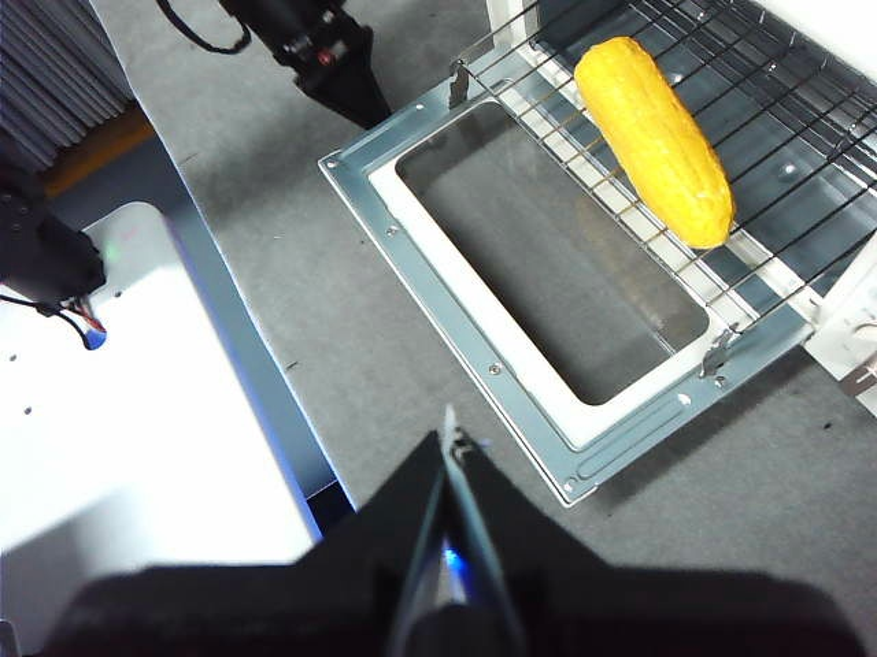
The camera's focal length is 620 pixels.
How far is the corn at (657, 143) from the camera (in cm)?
32.9
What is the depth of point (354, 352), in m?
0.424
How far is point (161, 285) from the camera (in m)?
0.477
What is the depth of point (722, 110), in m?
0.424
